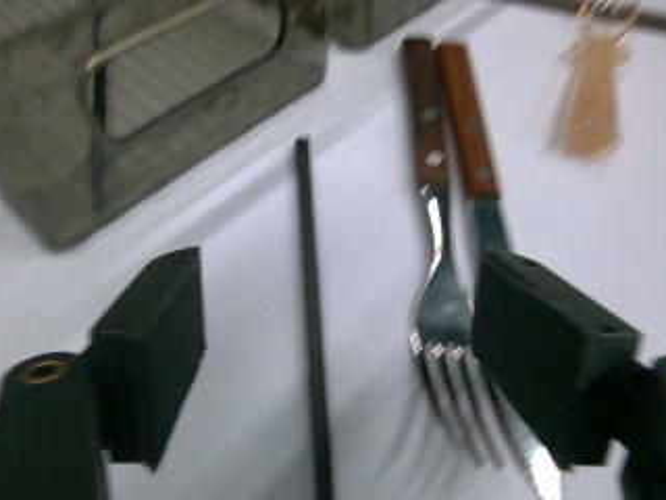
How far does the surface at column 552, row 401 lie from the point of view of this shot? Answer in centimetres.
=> The depth is 7.7 cm.
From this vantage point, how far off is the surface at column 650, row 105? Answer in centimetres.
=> Looks like 22.8 cm.
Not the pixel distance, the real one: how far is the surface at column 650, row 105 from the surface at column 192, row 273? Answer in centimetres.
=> I'd say 24.1 cm.
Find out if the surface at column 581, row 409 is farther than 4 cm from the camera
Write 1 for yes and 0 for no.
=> 1
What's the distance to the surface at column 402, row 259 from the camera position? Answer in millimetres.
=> Roughly 169 mm from the viewpoint.
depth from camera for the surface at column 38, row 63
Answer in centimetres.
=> Its depth is about 11.3 cm.
